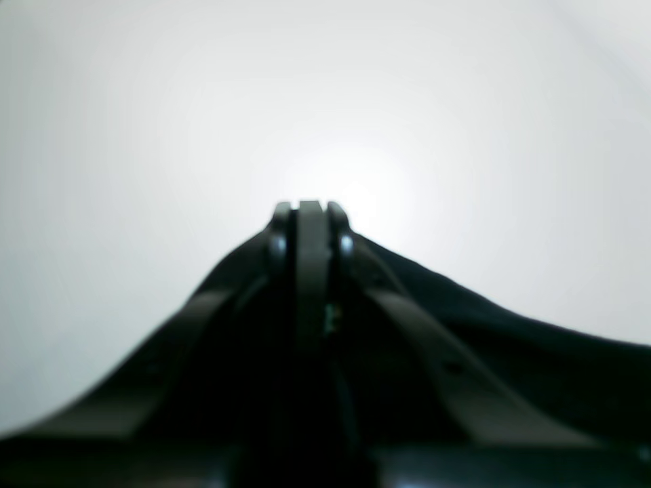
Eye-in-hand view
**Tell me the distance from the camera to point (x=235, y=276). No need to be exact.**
Approximately 88 mm.

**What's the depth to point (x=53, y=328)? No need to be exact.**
Approximately 165 mm.

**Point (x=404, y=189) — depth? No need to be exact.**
Roughly 200 mm.

